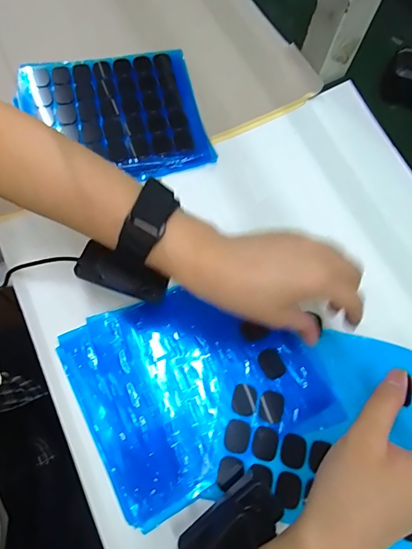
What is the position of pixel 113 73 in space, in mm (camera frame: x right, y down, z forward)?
(-104, -221, 431)

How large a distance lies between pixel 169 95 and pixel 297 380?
319mm

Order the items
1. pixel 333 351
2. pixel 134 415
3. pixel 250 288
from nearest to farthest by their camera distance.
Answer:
pixel 250 288
pixel 134 415
pixel 333 351

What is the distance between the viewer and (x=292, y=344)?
33.8cm

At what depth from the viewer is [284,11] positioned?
1.04 meters

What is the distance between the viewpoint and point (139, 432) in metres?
0.30

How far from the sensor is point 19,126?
0.25 meters

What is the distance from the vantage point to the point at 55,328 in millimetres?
340

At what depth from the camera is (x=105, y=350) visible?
321mm

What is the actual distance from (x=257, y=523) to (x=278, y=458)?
0.07m

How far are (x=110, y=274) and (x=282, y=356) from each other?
0.524ft

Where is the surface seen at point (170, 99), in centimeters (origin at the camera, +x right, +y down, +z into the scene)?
(-3.9, -18.7, 42.1)

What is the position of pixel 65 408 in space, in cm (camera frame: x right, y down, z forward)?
(-12.4, 11.8, 33.5)

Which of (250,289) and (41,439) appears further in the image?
(41,439)

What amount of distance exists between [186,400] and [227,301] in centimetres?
10.6

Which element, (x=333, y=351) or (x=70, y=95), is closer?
(x=333, y=351)

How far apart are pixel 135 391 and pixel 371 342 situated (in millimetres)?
202

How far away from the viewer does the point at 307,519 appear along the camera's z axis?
21.2 centimetres

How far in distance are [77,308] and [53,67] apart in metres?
0.28

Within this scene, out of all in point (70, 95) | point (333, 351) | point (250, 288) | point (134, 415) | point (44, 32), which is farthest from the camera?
point (44, 32)

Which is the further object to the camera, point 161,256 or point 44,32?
point 44,32

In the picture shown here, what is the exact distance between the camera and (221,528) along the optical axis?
0.24m

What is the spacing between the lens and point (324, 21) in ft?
1.24
